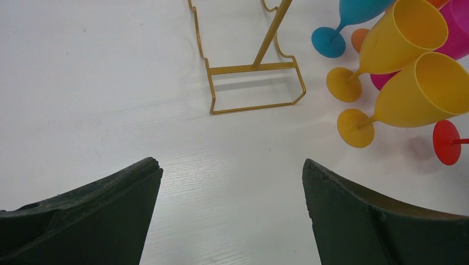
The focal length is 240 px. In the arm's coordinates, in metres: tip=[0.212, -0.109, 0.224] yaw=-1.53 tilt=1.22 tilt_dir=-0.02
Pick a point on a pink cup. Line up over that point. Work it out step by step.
Pink cup: at (453, 17)
Going straight down, the gripper lands at: (209, 193)
Offset right in the picture ~ 0.307 m
Offset up in the picture ~ 0.224 m
Picture right, in the arm's axes = (cos(yaw), sin(yaw)) = (cos(-1.53), sin(-1.53)) = (0.041, -0.999)
Picture up, in the arm's axes = (-sin(yaw), cos(yaw)) = (0.999, 0.041)
Move = offset right * picture right + offset up * picture up = 0.307 * (0.041, -0.999) + 0.224 * (0.999, 0.041) = (0.236, -0.298) m
New position = tip + move = (0.212, -0.109) + (0.236, -0.298) = (0.448, -0.407) m
Length of the move = sqrt(0.236**2 + (-0.298)**2) = 0.380 m
Lined up before the move (within 0.02 m)? 0.380 >= 0.02, so no
